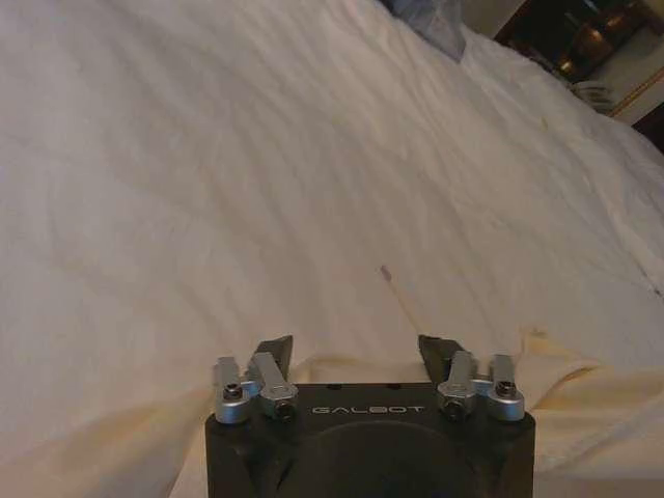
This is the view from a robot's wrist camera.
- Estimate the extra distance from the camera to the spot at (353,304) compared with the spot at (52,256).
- 11.0 cm
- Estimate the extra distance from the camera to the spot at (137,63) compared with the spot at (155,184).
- 5.5 cm
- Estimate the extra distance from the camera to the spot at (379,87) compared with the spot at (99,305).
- 37.1 cm
